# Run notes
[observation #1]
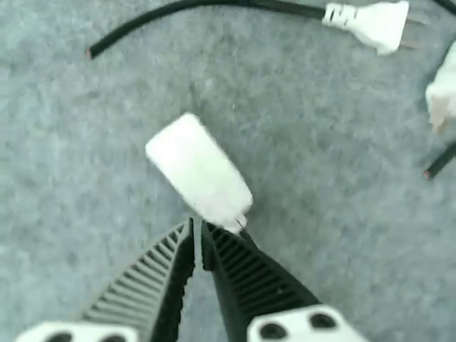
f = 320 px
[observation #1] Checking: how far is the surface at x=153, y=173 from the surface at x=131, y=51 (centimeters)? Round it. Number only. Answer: 6
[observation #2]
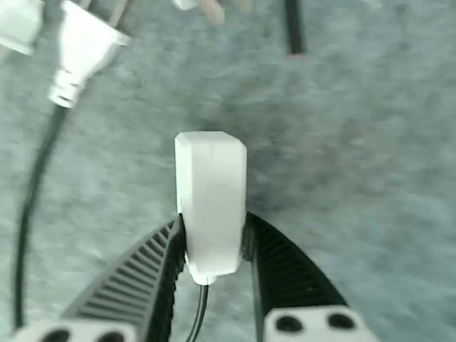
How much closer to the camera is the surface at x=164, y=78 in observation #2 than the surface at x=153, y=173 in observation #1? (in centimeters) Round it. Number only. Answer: 3
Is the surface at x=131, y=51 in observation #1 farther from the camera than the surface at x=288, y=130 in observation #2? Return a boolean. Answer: True
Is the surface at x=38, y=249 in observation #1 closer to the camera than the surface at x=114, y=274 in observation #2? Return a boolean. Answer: False
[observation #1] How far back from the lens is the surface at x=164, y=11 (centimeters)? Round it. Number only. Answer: 15
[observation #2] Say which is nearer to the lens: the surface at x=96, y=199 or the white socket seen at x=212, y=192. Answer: white socket seen at x=212, y=192
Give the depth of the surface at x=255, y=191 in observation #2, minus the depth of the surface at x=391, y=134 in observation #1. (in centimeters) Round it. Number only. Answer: -4
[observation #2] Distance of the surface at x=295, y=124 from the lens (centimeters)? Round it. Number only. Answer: 12
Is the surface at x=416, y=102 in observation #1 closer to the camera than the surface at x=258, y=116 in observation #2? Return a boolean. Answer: False
